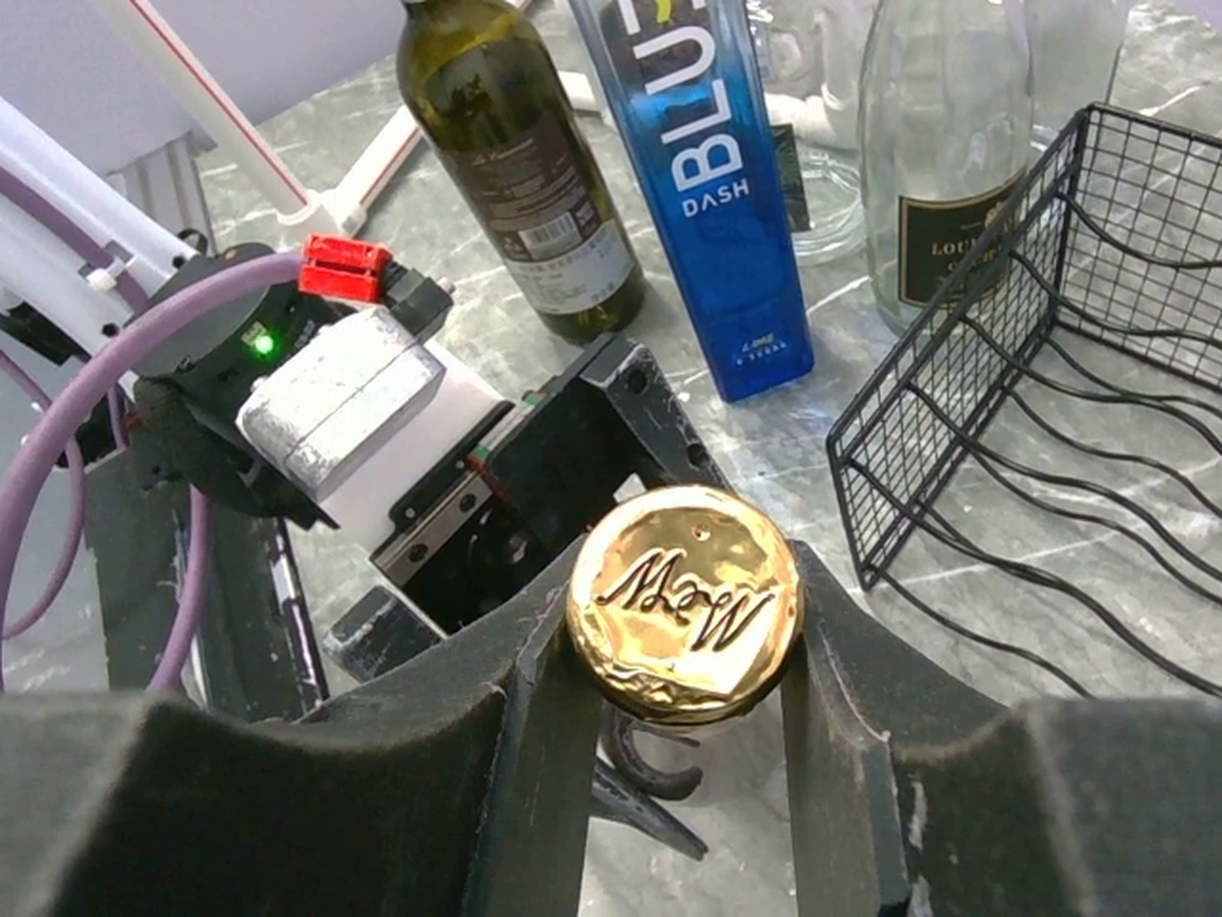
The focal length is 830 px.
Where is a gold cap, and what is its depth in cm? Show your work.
Position in the image: (684, 604)
Opposite edges: (647, 492), (723, 719)
Size in the image = √((723 - 647)² + (719 - 492)²) = 239 px
True size ≈ 3.0 cm
Distance from the camera = focal length × true size / size in the image = 830 × 3.0 / 239 = 10.4 cm
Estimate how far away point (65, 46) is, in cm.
67.2
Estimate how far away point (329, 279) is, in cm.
19.7
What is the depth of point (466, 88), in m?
0.383
